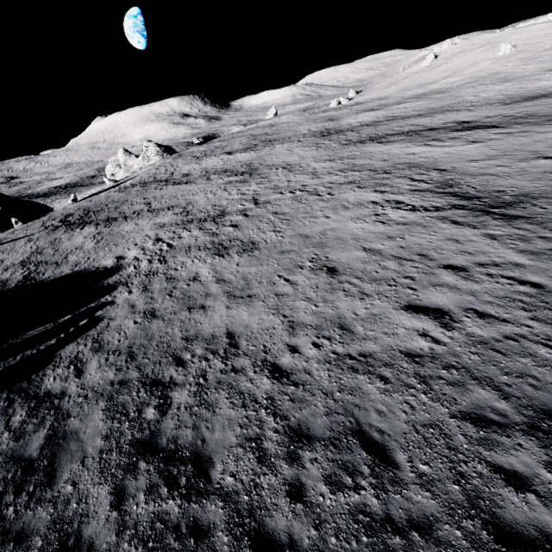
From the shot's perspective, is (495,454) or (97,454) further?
(97,454)

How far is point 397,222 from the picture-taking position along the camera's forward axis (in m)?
15.7

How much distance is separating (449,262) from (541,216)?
19.9 feet

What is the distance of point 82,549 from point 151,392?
3.80 metres

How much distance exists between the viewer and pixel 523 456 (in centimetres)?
538

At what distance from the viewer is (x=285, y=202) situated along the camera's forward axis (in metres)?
22.9

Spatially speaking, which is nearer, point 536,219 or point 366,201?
point 536,219

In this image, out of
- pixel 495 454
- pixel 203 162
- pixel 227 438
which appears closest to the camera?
pixel 495 454

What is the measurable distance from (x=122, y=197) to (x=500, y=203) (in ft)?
141

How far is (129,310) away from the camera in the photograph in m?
13.7

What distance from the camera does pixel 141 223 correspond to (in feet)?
86.5

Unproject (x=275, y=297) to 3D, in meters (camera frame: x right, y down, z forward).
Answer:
(-0.02, 0.93, 12.09)

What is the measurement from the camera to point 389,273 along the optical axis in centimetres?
1177

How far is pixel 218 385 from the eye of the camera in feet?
28.4

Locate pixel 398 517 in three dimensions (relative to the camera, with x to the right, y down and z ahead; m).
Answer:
(2.21, 4.36, 4.99)

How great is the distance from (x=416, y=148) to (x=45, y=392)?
34.2m

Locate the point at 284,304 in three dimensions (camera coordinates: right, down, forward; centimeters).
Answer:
(34, 120, 1148)

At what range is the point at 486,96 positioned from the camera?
47156 mm

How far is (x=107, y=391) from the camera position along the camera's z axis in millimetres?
9414

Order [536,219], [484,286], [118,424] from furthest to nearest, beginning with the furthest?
[536,219] > [484,286] > [118,424]

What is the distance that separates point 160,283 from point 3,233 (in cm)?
3862

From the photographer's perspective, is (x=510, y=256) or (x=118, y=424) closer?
(x=118, y=424)

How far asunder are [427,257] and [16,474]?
1571 centimetres
